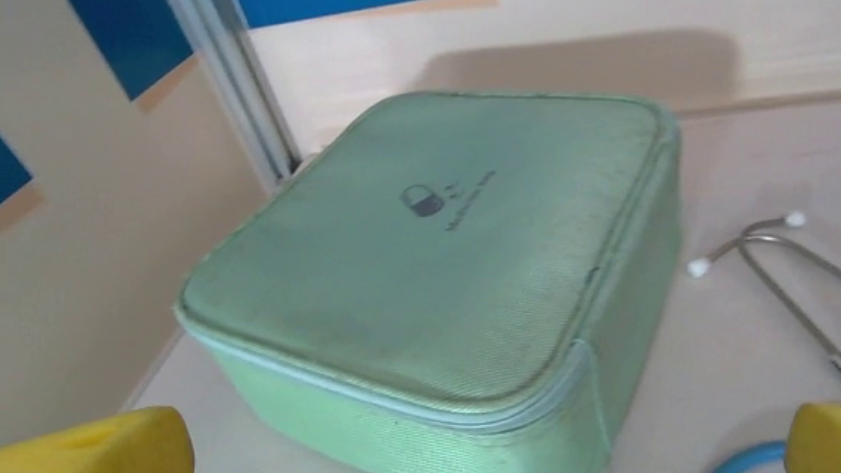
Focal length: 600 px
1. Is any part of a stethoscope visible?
Yes, on the right.
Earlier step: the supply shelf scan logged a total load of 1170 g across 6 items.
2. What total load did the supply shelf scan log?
The scan logged a total load of 1170 g.
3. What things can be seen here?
A green zip-up bag, part of a stethoscope, and yellow gripper tips.
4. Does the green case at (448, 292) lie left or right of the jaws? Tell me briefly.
Going by the photo, left.
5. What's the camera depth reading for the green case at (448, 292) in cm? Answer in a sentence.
That's 27.3 centimetres.
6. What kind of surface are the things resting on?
They are resting on a pale, flat surface with light-coloured walls behind it.
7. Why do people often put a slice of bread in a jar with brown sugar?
The bread gives off moisture that keeps the sugar soft.
